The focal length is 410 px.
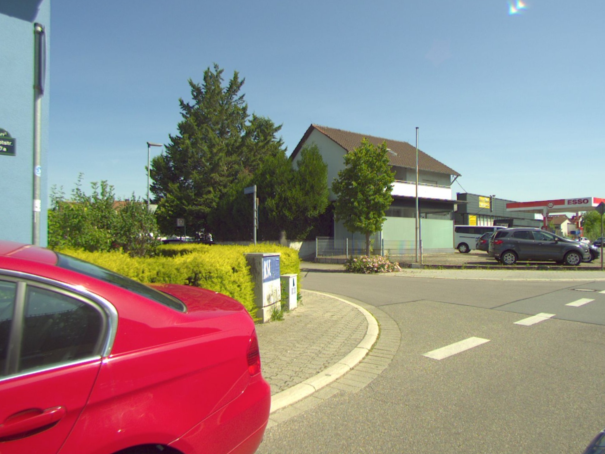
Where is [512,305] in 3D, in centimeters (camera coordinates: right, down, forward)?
(443, 159, 889)

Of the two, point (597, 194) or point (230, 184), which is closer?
point (230, 184)

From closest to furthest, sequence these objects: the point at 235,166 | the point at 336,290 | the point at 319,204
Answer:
the point at 336,290
the point at 319,204
the point at 235,166

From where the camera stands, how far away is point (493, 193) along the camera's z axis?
5153 centimetres

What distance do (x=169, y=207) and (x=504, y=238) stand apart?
24522mm

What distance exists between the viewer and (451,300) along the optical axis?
9.58 m

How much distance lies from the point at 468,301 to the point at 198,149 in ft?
102

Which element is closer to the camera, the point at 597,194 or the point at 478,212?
the point at 597,194

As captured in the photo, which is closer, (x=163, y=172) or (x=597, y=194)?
(x=163, y=172)

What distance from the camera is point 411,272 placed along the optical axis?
17.2 m

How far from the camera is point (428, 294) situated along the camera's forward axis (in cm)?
1035

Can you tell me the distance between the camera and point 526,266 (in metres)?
18.5

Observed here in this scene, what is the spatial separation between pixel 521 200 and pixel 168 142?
36.6 metres

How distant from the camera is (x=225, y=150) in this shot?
113 ft

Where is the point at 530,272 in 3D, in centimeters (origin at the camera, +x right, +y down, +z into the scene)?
(902, 172, 1666)

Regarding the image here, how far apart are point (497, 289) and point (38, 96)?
36.9 ft

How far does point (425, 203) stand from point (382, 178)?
1021 cm

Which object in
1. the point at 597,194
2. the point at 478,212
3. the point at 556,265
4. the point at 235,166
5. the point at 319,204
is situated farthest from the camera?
the point at 478,212

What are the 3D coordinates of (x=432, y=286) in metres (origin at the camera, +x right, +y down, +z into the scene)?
(3.70, 1.64, 11.95)

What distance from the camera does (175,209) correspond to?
3314 centimetres

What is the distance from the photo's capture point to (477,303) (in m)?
9.10

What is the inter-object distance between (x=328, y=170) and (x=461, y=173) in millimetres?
12143

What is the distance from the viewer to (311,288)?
38.1 ft
